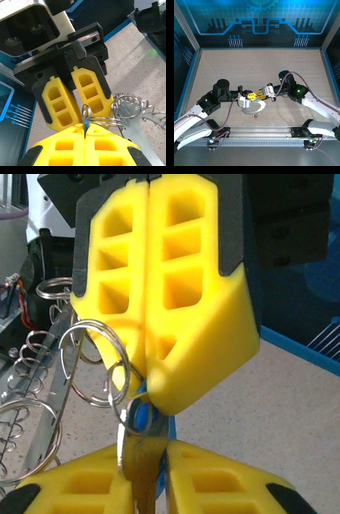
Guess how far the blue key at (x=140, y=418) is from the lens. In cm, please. 7.0cm
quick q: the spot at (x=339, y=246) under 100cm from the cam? yes
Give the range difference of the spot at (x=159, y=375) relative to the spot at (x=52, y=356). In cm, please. -32.9cm
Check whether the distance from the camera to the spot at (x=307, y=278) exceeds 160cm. no
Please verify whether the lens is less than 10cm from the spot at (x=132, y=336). yes
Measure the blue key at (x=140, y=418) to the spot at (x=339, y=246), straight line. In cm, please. 68.7cm
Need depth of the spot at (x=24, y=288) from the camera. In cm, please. 37.1cm
